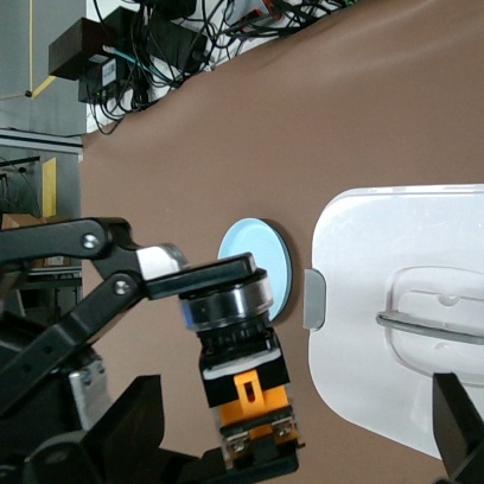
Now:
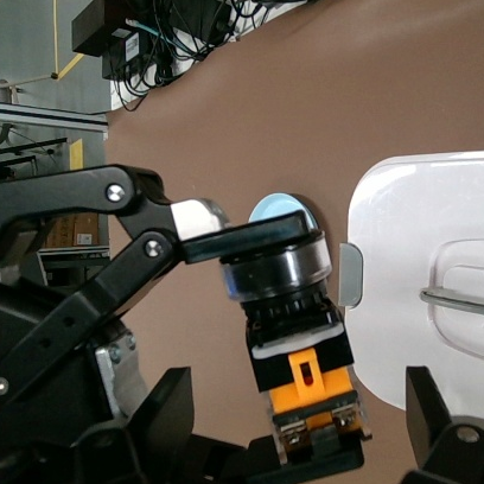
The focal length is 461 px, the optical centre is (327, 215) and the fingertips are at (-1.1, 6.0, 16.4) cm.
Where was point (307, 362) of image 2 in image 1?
[250, 382]
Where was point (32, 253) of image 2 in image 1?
[14, 289]
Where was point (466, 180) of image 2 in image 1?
[418, 212]
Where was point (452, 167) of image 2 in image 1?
[406, 200]
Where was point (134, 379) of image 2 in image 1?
[103, 397]
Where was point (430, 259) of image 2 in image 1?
[386, 284]
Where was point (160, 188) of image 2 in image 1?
[129, 233]
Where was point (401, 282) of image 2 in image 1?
[361, 306]
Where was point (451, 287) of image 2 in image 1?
[405, 311]
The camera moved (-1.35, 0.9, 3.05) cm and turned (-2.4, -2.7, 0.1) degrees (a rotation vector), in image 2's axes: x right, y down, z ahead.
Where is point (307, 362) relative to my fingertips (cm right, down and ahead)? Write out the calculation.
Same point in image 1: (250, 382)
Lens distortion: small
With the camera's turn undone = (250, 382) rotated by (2.4, 2.7, -0.1) degrees = (273, 360)
Parallax in x = 273 − 307 = -34 px
Pixels from centre = 273 − 327 = -54 px
Depth = (focal length × move right − pixels from centre × move ahead) / parallax = (461 × (-1.35) − (-54) × 3.05) / (-34) = (-622.35 − (-164.7)) / (-34) = -457.65 / (-34) = 13.5 cm
Right of the camera = (x − centre x) × depth / focal length = (307 − 327) × 13.5 / 461 = -0.6 cm
Down from the camera = (y − centre y) × depth / focal length = (362 − 215) × 13.5 / 461 = 4.3 cm
Offset = (right, down, depth) − fingertips = (-0.6, 4.3, 13.5) − (-1.1, 6.0, 16.4) = (0.5, -1.7, -2.9) cm
Is that point where the fingertips would close? no
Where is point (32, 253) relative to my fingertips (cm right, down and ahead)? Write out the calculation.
Same point in image 1: (14, 289)
Lens distortion: small
With the camera's turn undone = (14, 289) rotated by (2.4, 2.7, -0.1) degrees = (47, 268)
Parallax in x = 47 − 32 = 15 px
Pixels from centre = 47 − 327 = -280 px
Depth = (focal length × move right − pixels from centre × move ahead) / parallax = (461 × (-1.35) − (-280) × 3.05) / 15 = (-622.35 − (-854)) / 15 = 231.65 / 15 = 15.4 cm
Right of the camera ≈ -10.0 cm
Down from the camera ≈ 1.3 cm
Offset = (right, down, depth) − fingertips = (-10.0, 1.3, 15.4) − (-1.1, 6.0, 16.4) = (-8.9, -4.7, -1.0) cm
Is that point where the fingertips would close? no
